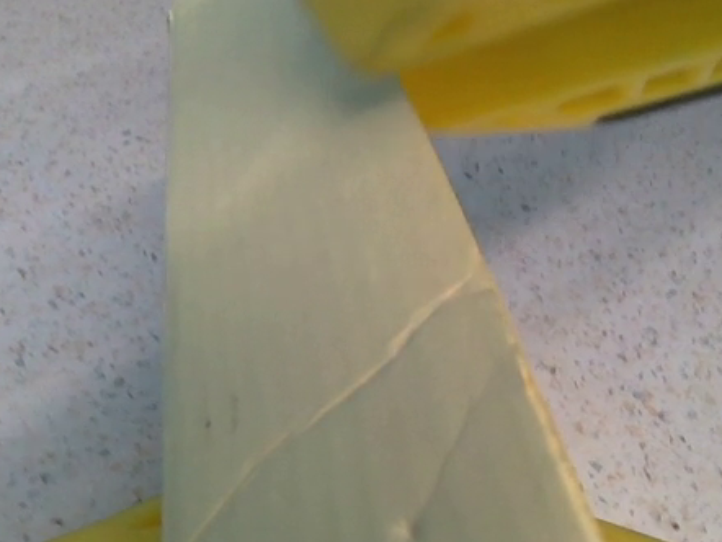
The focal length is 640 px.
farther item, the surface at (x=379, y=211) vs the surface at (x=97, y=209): The surface at (x=97, y=209).
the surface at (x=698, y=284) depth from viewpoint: 24.6 cm.
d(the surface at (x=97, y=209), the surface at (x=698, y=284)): 24.5 cm.
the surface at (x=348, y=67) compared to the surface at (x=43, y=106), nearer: The surface at (x=348, y=67).
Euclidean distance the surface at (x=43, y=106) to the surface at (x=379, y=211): 31.1 cm.
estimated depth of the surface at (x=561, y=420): 20.0 cm.
